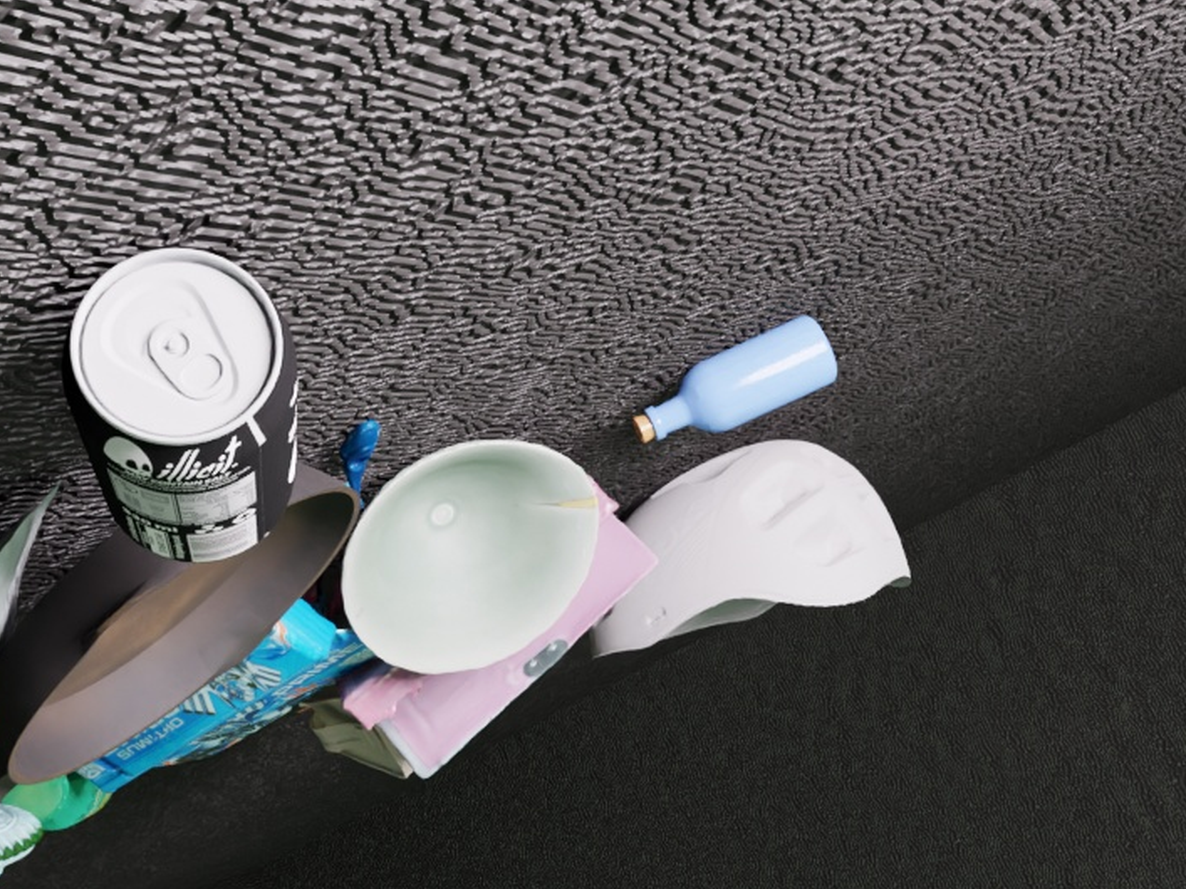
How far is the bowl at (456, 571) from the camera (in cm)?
98.7
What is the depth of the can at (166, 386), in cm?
58.0
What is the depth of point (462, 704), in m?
1.03
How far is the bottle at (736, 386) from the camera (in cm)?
99.4
